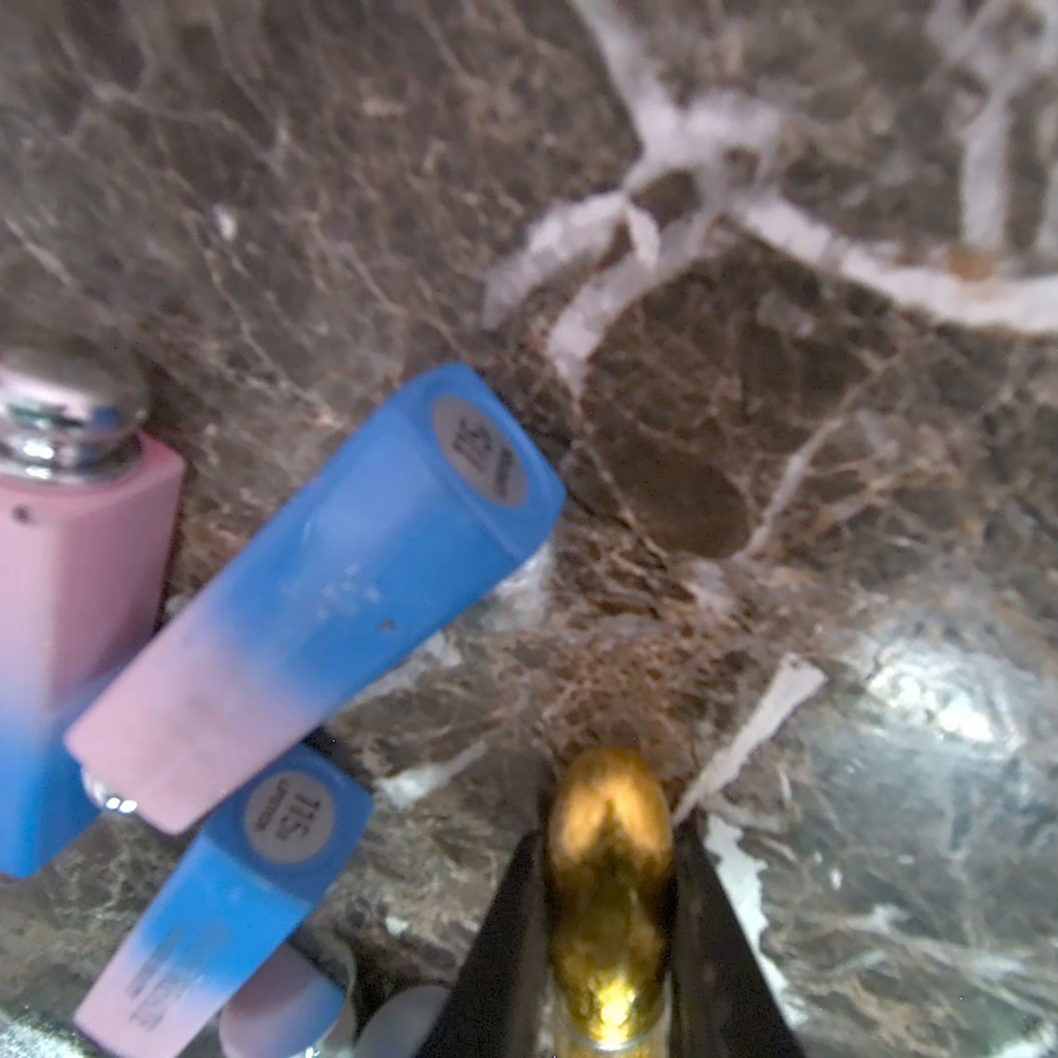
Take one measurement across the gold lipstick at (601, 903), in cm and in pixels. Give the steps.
Physical size ≈ 1.6 cm
Endpoints: (551, 903), (672, 903)
Size in the image = 672 - 551 = 121 px
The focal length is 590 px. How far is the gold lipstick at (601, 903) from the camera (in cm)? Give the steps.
Depth = focal length * physical size / size in the image = 590 * 1.6 / 121 = 7.8 cm
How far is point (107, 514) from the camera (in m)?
0.068
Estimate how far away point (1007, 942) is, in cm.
9.2
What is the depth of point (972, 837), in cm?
8.5
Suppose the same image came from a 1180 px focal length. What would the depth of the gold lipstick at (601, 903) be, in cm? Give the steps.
Depth = focal length * physical size / size in the image = 1180 * 1.6 / 121 = 15.6 cm
